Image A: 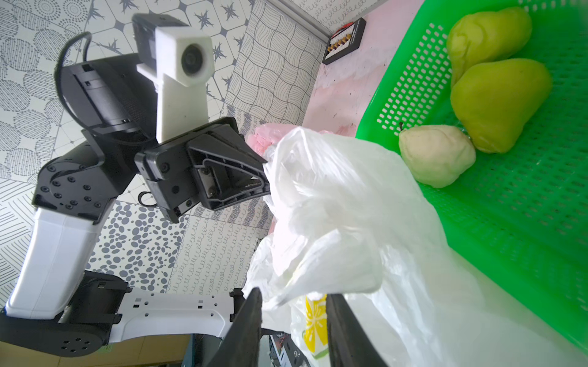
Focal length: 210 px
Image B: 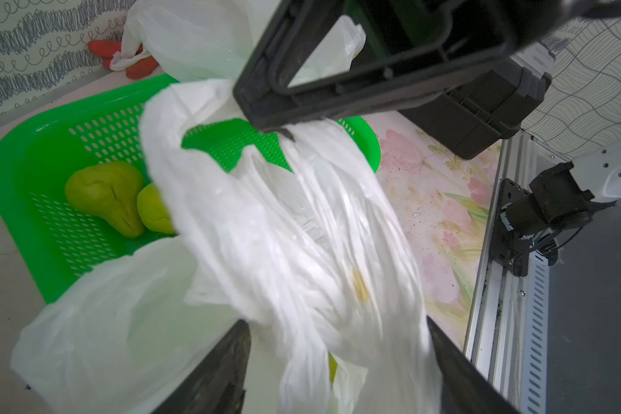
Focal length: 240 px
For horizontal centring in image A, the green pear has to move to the left.
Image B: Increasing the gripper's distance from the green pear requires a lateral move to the right.
